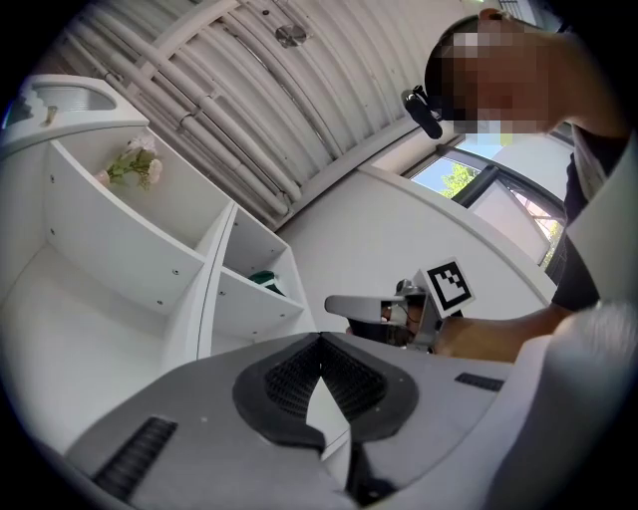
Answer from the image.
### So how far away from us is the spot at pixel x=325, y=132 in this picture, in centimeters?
121.8 centimeters

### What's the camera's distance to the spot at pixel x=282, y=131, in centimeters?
114.1 centimeters

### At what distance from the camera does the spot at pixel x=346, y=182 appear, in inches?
53.2 inches

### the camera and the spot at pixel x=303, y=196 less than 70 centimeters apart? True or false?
false

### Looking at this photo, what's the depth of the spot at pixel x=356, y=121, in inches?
48.7 inches

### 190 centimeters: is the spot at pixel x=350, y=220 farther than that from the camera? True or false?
false

